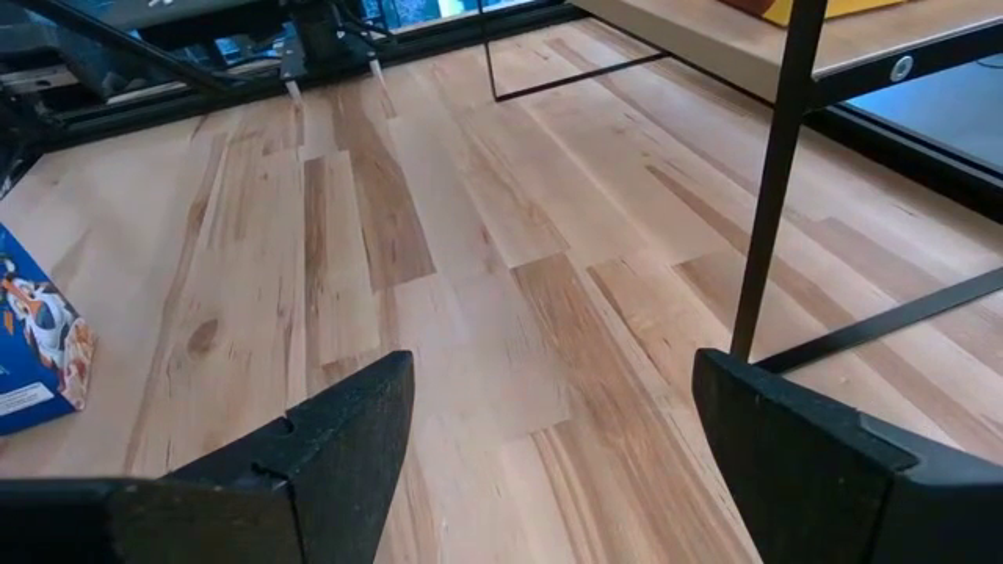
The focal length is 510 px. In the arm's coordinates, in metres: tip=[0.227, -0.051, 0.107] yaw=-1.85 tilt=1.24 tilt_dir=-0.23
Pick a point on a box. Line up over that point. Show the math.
Box: at (47, 337)
Going straight down, the gripper lands: below the picture
Gap right in the picture ≈ -0.290 m
Gap up in the picture ≈ 0.127 m
Picture right, in the arm's axes = (cos(yaw), sin(yaw)) = (cos(-1.85), sin(-1.85)) = (-0.276, -0.961)
Picture up, in the arm's axes = (-sin(yaw), cos(yaw)) = (0.961, -0.276)
Move = gap right × picture right + gap up × picture up = -0.290 × (-0.276, -0.961) + 0.127 × (0.961, -0.276) = (0.202, 0.244) m
Goal = tip + move = (0.227, -0.051) + (0.202, 0.244) = (0.429, 0.193) m
Distance to move = √(0.202² + 0.244²) = 0.317 m
Lined up already (within 0.02 m)? 0.317 ≥ 0.02, so no
